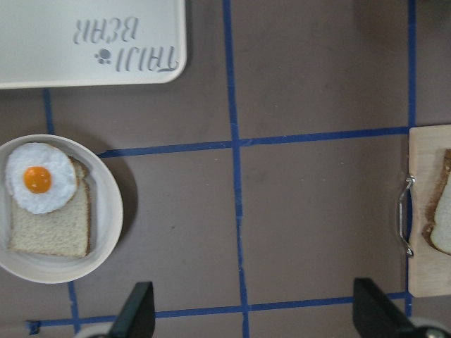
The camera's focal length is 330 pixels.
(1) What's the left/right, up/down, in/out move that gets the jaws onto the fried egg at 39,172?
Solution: 239 mm to the left, 27 mm up, 238 mm forward
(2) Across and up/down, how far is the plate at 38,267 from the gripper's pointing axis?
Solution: 256 mm to the left, 99 mm down
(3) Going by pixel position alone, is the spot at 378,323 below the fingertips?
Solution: yes
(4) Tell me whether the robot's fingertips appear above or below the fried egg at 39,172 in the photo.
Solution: below
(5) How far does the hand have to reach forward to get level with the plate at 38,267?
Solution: approximately 252 mm
